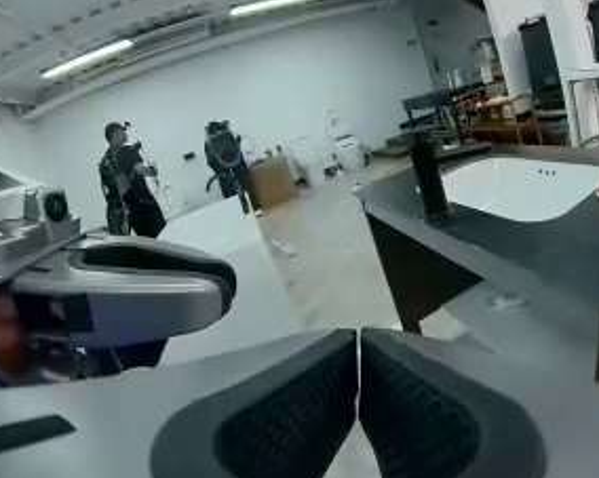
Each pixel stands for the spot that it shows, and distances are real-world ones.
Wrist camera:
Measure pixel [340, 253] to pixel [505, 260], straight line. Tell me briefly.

Pixel [340, 253] and pixel [505, 260] are 2.03 m apart.

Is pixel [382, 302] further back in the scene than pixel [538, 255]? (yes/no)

Yes.

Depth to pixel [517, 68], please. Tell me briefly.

The picture puts pixel [517, 68] at a depth of 2.42 m.

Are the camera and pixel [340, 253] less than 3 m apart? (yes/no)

Yes.

